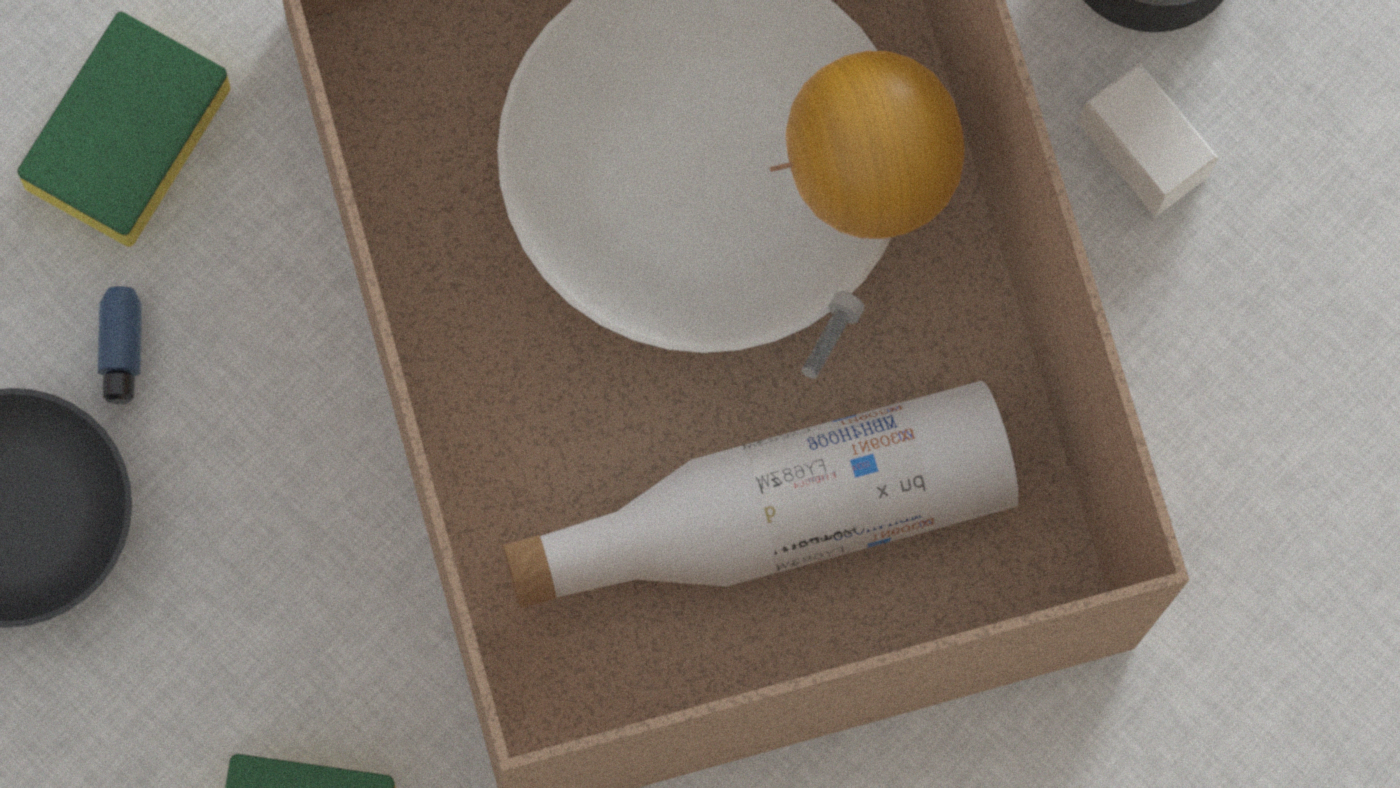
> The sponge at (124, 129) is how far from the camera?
188 centimetres
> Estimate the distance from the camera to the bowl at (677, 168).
190 centimetres
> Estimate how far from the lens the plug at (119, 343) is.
186 centimetres
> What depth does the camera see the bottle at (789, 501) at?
181 centimetres
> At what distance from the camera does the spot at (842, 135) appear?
177 centimetres
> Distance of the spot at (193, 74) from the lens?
189 centimetres
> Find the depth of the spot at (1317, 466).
189 centimetres
